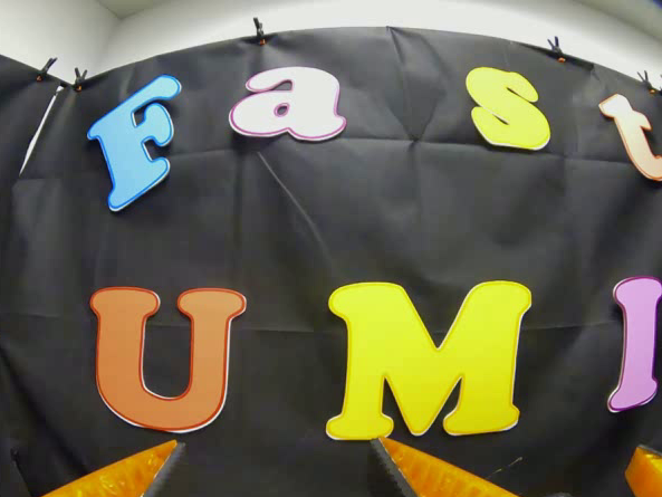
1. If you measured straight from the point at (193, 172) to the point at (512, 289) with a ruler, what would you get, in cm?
59.9
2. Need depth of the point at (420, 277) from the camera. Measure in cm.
52.5
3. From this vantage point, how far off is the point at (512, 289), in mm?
510
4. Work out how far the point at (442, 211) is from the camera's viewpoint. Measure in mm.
547
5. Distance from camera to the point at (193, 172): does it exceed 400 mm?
Yes.
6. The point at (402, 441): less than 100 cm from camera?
Yes.
